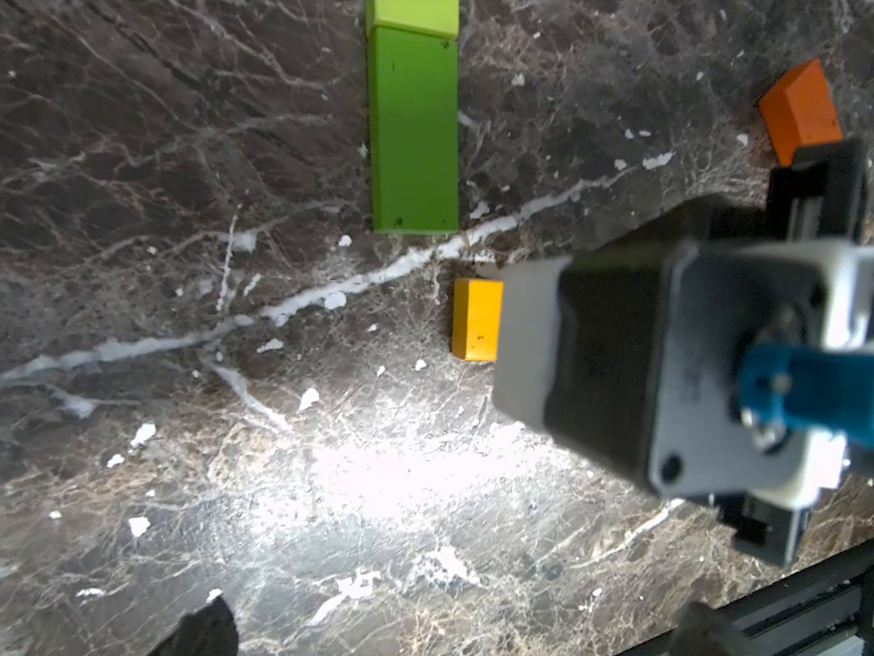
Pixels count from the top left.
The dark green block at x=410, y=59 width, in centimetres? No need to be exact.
3
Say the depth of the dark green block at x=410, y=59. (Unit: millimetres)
153
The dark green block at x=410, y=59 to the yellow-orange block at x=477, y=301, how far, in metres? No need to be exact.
0.08
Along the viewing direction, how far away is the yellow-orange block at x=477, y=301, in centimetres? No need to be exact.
17
